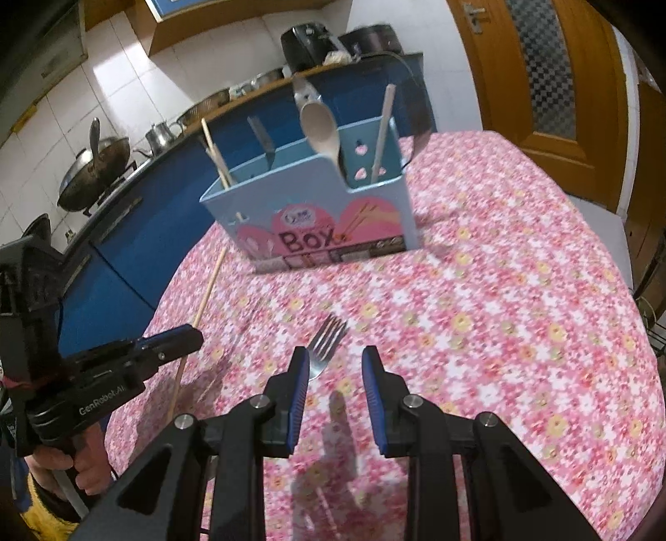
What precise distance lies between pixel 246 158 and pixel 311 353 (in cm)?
64.1

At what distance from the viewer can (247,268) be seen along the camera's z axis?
31.4cm

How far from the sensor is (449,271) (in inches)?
7.45

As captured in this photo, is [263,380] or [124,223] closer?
[263,380]

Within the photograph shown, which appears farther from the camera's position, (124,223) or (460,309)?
(124,223)

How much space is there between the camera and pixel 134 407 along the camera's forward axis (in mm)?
218

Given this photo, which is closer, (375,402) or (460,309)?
(375,402)

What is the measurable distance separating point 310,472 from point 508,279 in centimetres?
19.3

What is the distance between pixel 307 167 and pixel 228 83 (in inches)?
47.44

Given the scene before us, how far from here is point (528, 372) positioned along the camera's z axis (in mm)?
115

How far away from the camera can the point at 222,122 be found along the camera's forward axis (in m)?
0.524

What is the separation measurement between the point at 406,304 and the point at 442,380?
0.065m

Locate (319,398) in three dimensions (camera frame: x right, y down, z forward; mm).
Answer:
(-10, 73, 163)

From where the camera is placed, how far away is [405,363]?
15.6 centimetres

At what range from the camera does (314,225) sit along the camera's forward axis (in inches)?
8.55

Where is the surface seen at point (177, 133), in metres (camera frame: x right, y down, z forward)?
(-0.643, -0.643, 0.761)

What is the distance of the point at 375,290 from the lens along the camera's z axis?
0.205 m

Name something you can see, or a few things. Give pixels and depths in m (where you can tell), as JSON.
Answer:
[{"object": "chopstick", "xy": [209, 291]}, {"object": "wooden door", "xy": [553, 75]}, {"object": "box", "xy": [316, 208], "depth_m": 0.203}, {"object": "fork", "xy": [326, 345], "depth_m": 0.186}]
